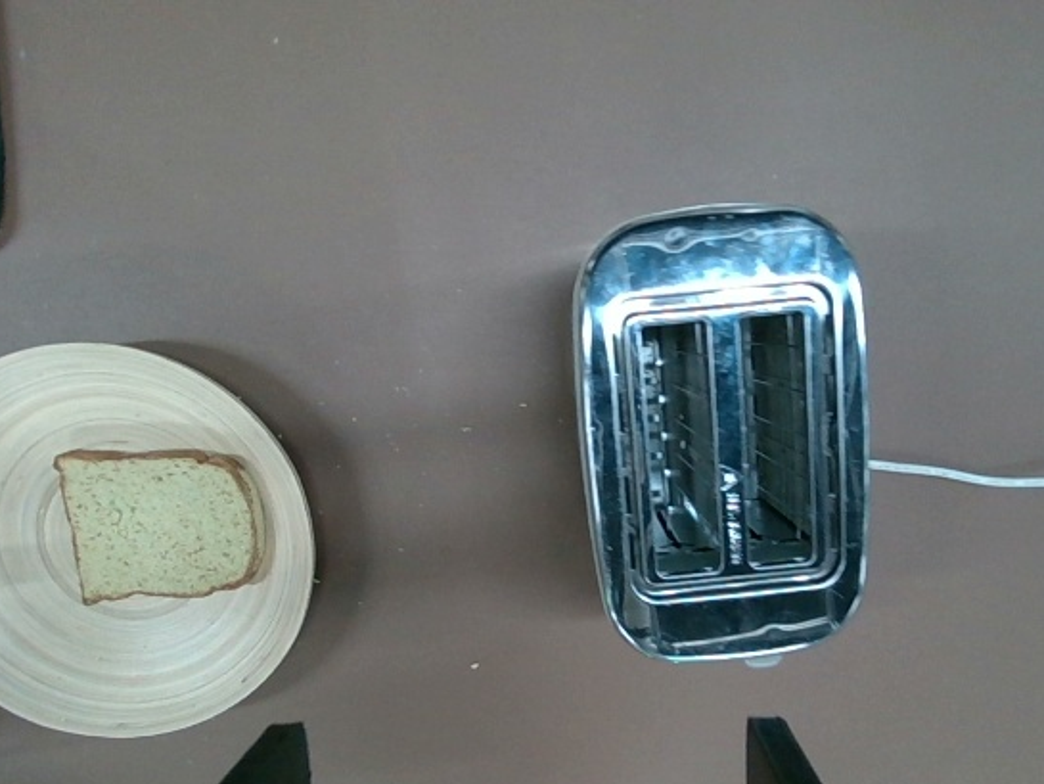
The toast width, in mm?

Just about 150 mm.

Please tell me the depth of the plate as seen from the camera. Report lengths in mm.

Around 585 mm.

